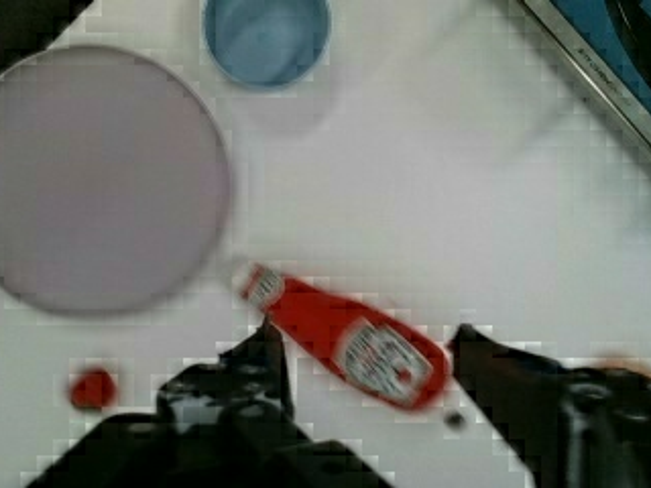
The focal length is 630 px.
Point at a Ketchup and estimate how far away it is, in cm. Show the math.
Position in the image: (318, 322)
Edges: (242, 286), (444, 387)
Size in pixels = sqrt((444 - 242)**2 + (387 - 286)**2) = 226 px
Physical size ~ 19.1 cm
Depth = focal length * physical size / size in pixels = 630 * 19.1 / 226 = 53.2 cm
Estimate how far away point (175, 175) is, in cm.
57.3
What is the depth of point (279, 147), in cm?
57.3
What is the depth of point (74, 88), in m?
0.55
